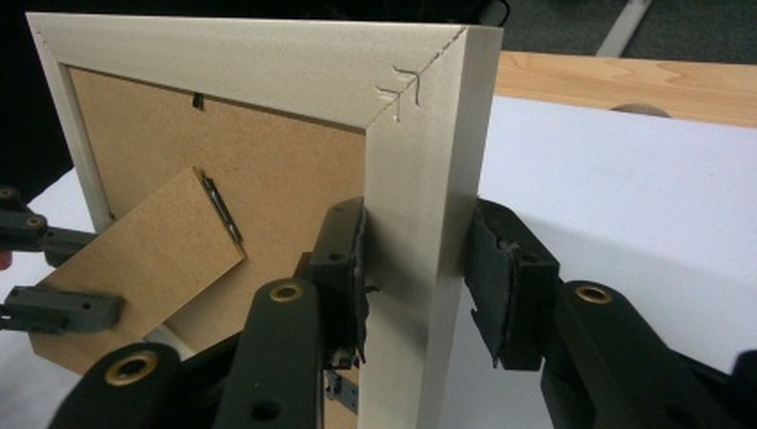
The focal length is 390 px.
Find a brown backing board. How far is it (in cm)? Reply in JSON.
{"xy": [166, 251], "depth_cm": 17.5}
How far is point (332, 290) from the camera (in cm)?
7.2
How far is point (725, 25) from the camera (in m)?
1.214
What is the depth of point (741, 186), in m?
0.225
